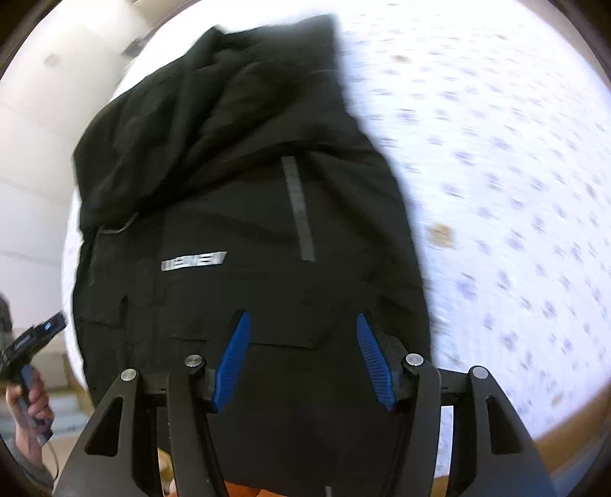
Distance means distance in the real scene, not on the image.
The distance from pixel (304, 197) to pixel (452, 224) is 5.4in.
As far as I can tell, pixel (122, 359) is 7.2in from the camera.
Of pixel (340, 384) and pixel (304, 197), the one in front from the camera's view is pixel (340, 384).
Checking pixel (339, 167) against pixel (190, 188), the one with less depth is pixel (339, 167).
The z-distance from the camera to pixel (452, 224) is 7.3in.
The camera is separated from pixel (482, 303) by 6.4in.
